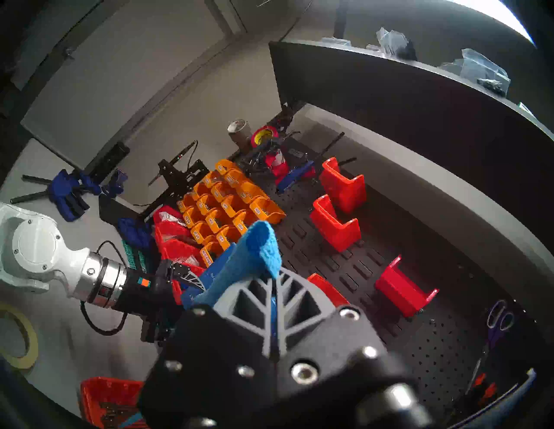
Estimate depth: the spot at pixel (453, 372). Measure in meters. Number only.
0.355
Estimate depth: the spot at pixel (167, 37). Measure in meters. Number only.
1.624
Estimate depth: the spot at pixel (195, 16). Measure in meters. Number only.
1.633
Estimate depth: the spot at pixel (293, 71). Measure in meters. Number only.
0.823
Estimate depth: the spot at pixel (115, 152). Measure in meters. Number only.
0.700
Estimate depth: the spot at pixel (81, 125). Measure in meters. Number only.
1.627
